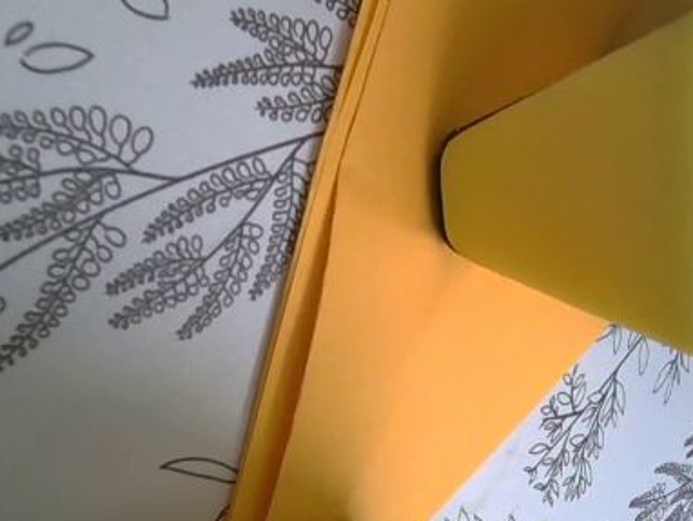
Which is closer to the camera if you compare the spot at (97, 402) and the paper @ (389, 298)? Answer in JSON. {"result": "spot at (97, 402)"}
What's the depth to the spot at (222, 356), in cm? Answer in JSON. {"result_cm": 7.8}
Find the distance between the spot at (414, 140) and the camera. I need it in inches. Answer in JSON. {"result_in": 3.6}
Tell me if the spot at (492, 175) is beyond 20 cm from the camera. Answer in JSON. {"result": false}
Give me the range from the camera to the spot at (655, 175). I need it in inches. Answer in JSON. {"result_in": 2.7}
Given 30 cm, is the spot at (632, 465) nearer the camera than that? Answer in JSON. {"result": true}
